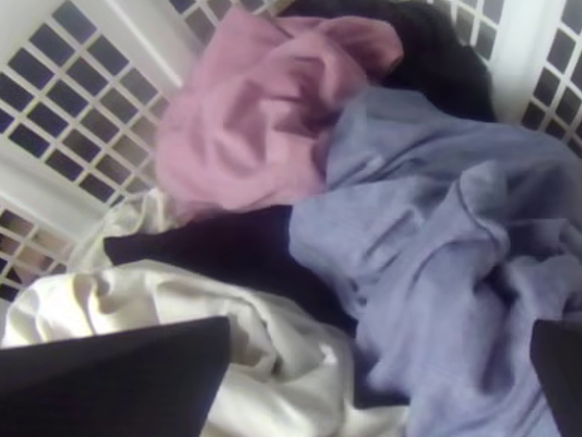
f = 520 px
### What is the distance between the camera and the spot at [65, 189]?
15.1 inches.

### Find the distance between the spot at [42, 249] and the spot at [65, 189].
2.5 inches.

### What's the depth of the spot at [466, 400] in this frame?
7.3 inches.

### In the actual world, the spot at [466, 400] is how far from the spot at [289, 289]?
5.4 inches.

